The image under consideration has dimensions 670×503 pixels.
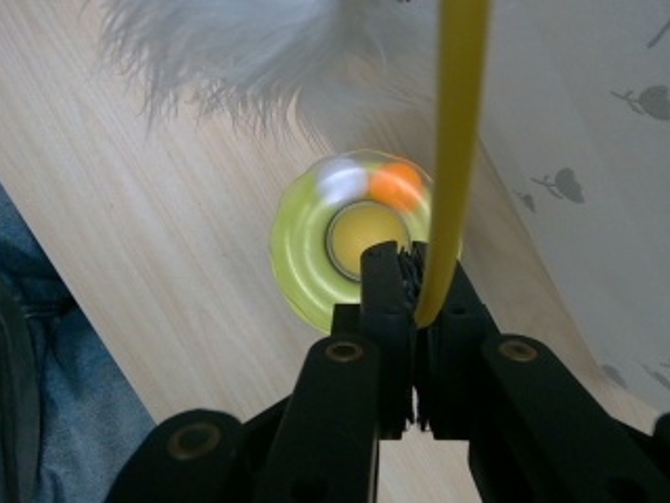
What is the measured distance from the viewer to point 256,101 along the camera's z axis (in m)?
0.285

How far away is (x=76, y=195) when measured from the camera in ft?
0.949

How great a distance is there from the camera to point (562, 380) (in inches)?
2.51

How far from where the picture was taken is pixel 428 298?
0.270ft

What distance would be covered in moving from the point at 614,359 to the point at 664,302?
96 millimetres

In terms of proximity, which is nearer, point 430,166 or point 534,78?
point 534,78

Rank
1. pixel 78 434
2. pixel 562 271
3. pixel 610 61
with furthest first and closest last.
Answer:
pixel 78 434 → pixel 562 271 → pixel 610 61

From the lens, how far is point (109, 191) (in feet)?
0.950

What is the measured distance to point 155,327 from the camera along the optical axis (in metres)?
0.296

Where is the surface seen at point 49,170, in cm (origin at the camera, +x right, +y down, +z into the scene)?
(-17.4, -4.9, 28.8)

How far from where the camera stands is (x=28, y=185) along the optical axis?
28.8 cm

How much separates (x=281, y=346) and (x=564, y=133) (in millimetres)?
205

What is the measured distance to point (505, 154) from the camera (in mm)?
257

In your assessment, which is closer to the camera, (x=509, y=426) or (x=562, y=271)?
(x=509, y=426)

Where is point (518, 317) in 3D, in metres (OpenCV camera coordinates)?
(0.122, 0.044, 0.295)

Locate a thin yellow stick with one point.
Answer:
[451, 158]
